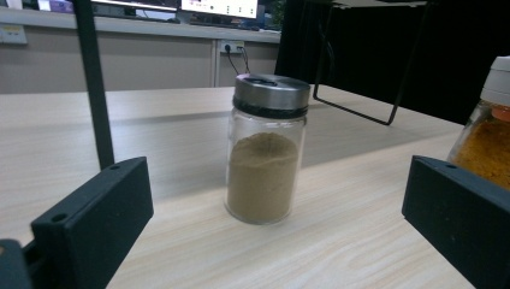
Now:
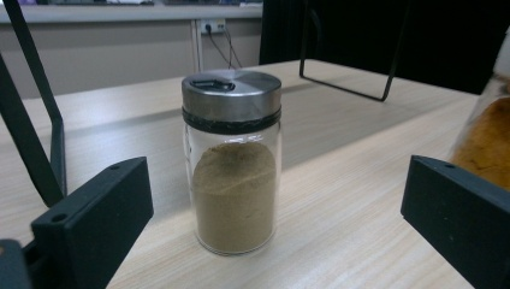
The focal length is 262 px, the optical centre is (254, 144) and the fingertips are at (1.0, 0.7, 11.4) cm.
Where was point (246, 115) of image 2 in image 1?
[285, 104]
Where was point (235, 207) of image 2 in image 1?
[265, 179]
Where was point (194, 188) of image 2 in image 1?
[232, 163]
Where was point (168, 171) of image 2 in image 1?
[199, 160]
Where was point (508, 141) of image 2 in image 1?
[490, 156]
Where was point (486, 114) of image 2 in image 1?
[474, 134]
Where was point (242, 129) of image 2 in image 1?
[280, 115]
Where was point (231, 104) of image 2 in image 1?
[274, 95]
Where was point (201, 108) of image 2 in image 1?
[251, 97]
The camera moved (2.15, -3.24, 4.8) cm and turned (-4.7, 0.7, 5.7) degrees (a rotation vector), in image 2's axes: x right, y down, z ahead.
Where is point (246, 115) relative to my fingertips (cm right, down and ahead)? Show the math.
In image 1: (285, 104)
Lens distortion: small
Corrected for the turn = (285, 104) rotated by (4.7, -0.7, -5.7) degrees = (277, 79)
Disparity in y = 79 - 115 = -36 px
Pixels from centre = 79 - 144 = -65 px
Depth = (focal length * move down - pixels from centre * move ahead) / disparity = (262 * (-3.24) - (-65) * 4.8) / (-36) = (-848.88 - (-312)) / (-36) = -536.88 / (-36) = 14.9 cm
Right of the camera = (x - centre x) * depth / focal length = (246 - 254) * 14.9 / 262 = -0.5 cm
Down from the camera = (y - centre y) * depth / focal length = (115 - 144) * 14.9 / 262 = -1.6 cm
From the fingertips = (right, down, depth) - fingertips = (-0.5, -1.6, 14.9) - (1.0, 0.7, 11.4) = (-1.5, -2.3, 3.5) cm
Between the fingers? no
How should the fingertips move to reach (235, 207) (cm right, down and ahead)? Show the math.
In image 1: (265, 179)
Lens distortion: small
Corrected for the turn = (265, 179) rotated by (4.7, -0.7, -5.7) degrees = (264, 156)
Disparity in y = 156 - 207 = -51 px
Pixels from centre = 156 - 144 = 12 px
Depth = (focal length * move down - pixels from centre * move ahead) / disparity = (262 * (-3.24) - 12 * 4.8) / (-51) = (-848.88 - 57.6) / (-51) = -906.48 / (-51) = 17.8 cm
Right of the camera = (x - centre x) * depth / focal length = (235 - 254) * 17.8 / 262 = -1.3 cm
Down from the camera = (y - centre y) * depth / focal length = (207 - 144) * 17.8 / 262 = 4.3 cm
From the fingertips = (right, down, depth) - fingertips = (-1.3, 4.3, 17.8) - (1.0, 0.7, 11.4) = (-2.3, 3.6, 6.4) cm
Between the fingers? no
